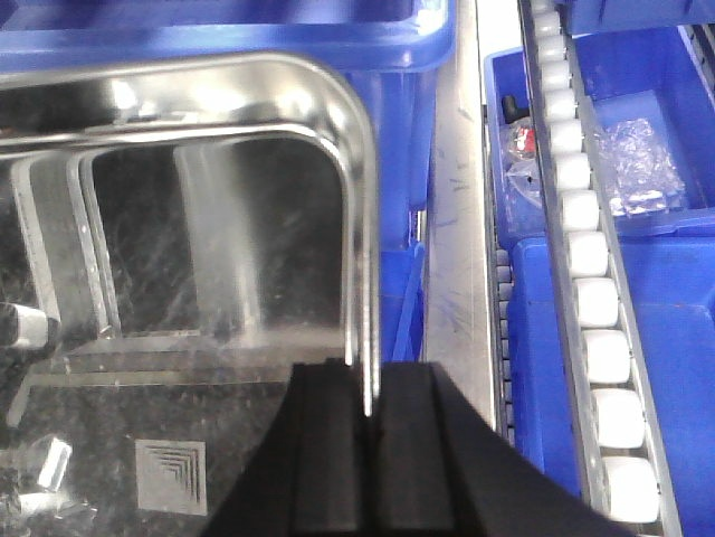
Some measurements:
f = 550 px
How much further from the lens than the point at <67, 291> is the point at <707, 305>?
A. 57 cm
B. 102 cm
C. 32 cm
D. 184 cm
A. 57 cm
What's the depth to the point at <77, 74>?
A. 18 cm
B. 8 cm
A. 18 cm
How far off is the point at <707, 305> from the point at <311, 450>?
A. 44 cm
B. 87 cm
B. 87 cm
